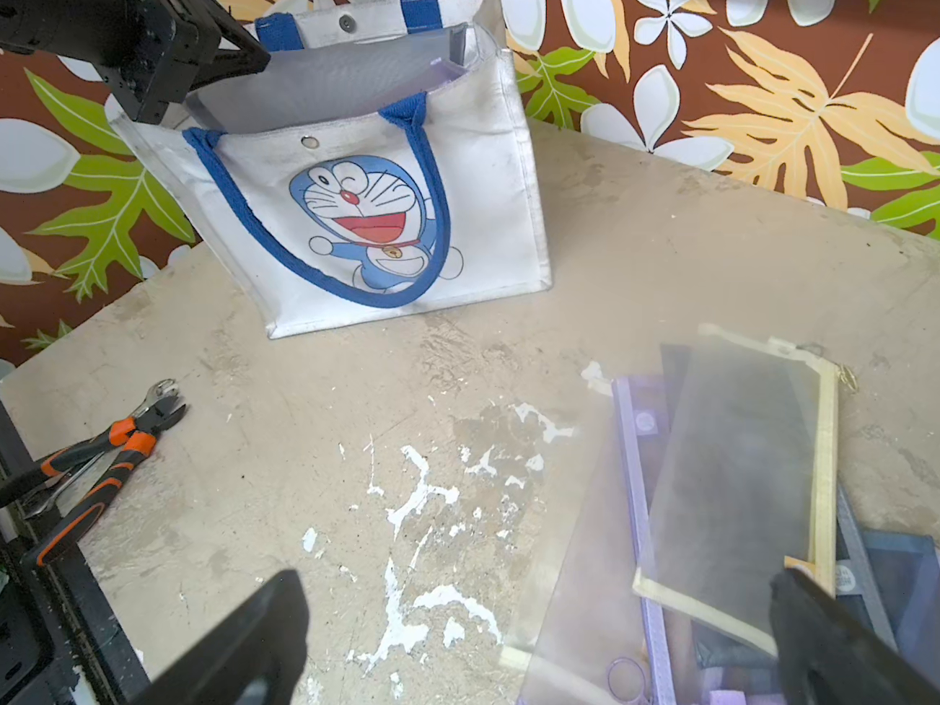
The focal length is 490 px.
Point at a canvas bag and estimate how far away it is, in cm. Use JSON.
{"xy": [444, 149], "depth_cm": 39.6}
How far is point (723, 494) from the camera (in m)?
0.34
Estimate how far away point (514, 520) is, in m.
0.38
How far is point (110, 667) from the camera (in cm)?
35.8
